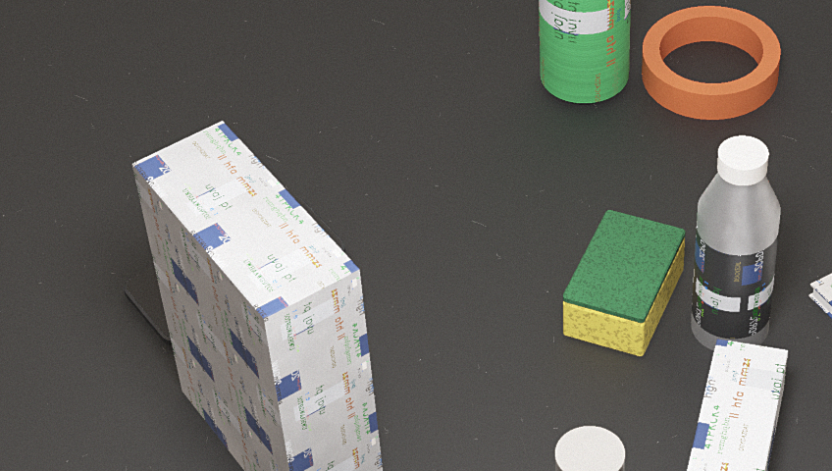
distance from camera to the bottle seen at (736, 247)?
1.24m

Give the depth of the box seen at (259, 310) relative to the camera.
1.08m

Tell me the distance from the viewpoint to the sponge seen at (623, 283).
1.30m

